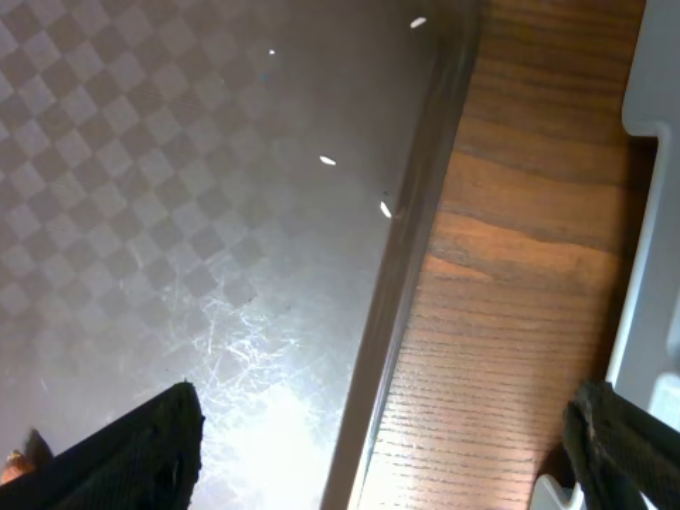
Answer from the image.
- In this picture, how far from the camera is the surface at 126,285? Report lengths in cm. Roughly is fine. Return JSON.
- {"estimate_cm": 21}
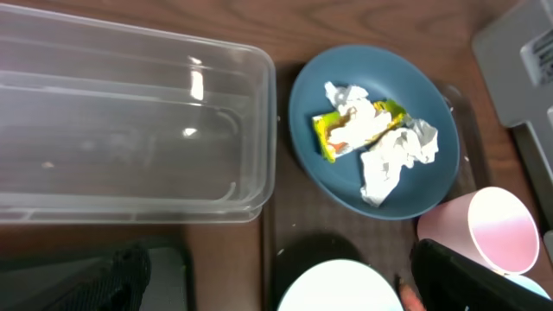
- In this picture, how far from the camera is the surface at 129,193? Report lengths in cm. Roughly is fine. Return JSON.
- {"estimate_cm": 26}
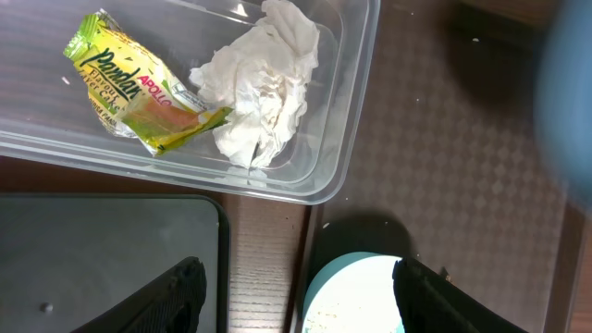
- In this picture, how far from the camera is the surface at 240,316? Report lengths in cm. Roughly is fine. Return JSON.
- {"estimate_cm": 26}
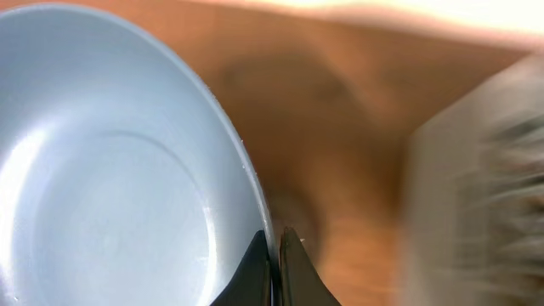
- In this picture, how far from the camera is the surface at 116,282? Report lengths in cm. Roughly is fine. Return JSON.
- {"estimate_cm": 14}
